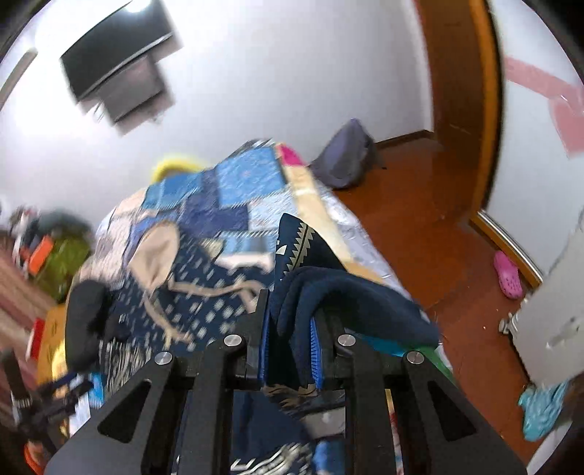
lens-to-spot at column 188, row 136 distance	48 inches
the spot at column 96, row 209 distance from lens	49 inches
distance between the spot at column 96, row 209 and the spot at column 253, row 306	68 inches
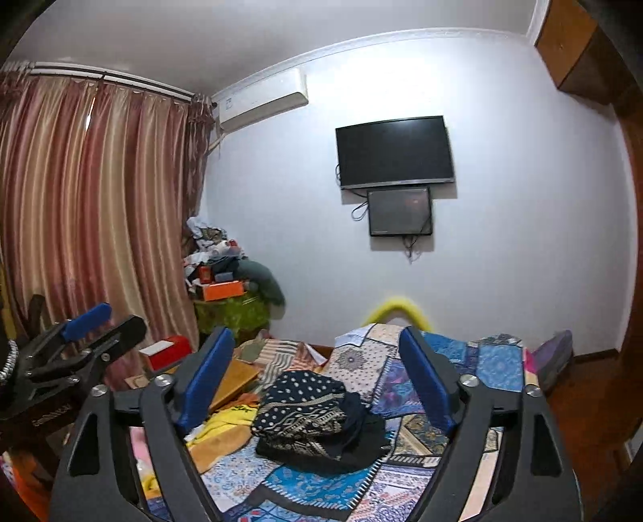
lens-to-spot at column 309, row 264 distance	68 inches
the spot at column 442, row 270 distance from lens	53 inches
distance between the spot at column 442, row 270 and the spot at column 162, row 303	74 inches
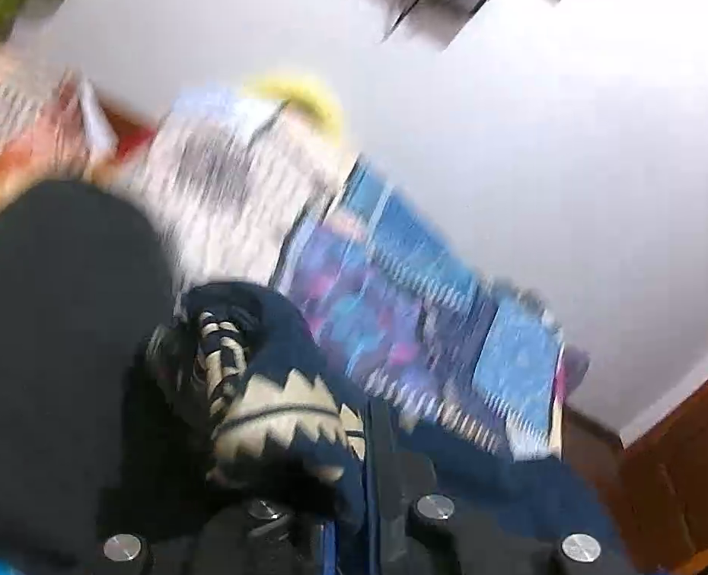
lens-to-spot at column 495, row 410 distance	25 inches
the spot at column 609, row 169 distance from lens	52 inches
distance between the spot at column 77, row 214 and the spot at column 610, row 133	57 inches
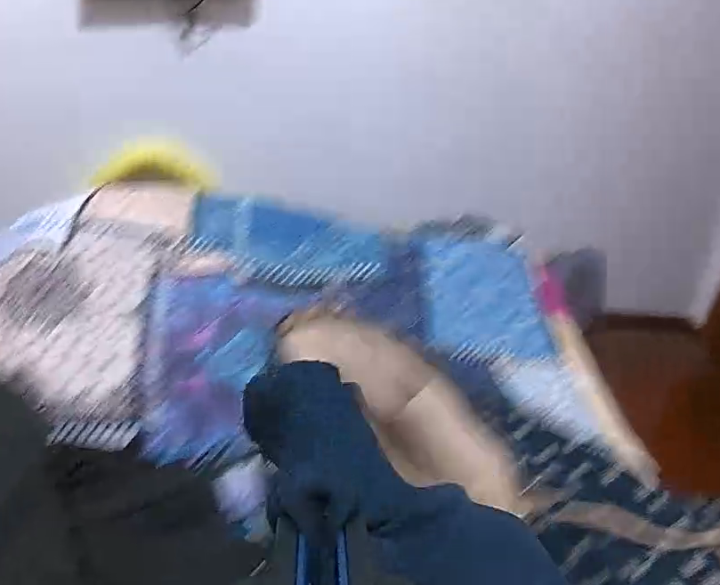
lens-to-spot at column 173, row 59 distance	46 inches
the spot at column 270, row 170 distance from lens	54 inches
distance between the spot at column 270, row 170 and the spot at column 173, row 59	15 inches
